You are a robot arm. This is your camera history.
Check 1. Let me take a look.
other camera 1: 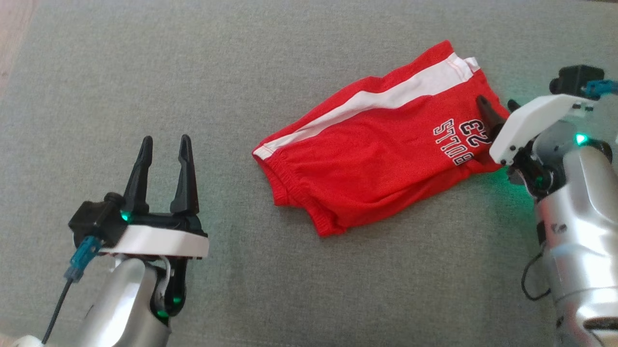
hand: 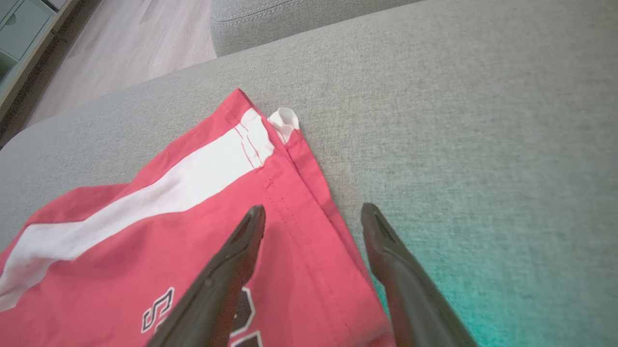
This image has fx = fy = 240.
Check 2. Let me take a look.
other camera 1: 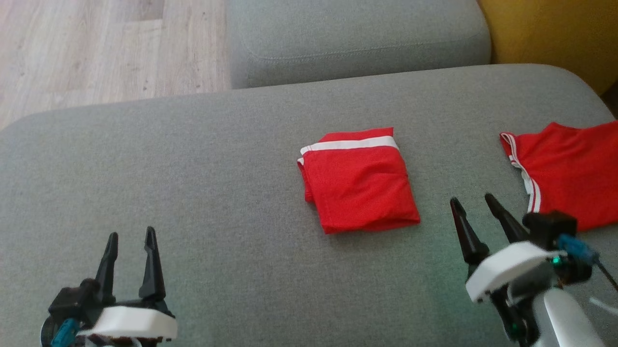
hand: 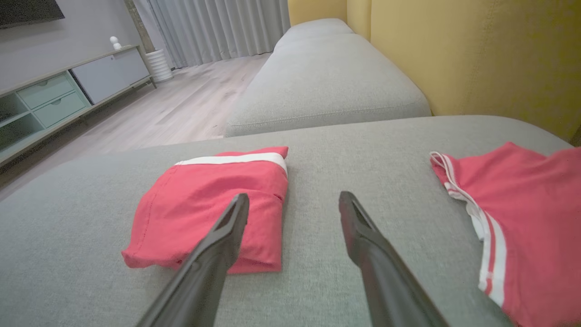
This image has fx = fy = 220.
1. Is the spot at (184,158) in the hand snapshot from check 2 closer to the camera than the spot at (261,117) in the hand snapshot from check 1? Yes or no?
No
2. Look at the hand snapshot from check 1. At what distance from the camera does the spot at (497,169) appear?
9.9 cm
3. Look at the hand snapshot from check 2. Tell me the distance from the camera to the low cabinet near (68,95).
174.1 cm
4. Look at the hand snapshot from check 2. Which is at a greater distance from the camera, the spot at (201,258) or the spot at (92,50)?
The spot at (92,50)
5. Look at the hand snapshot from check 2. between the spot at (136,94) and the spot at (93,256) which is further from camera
The spot at (136,94)
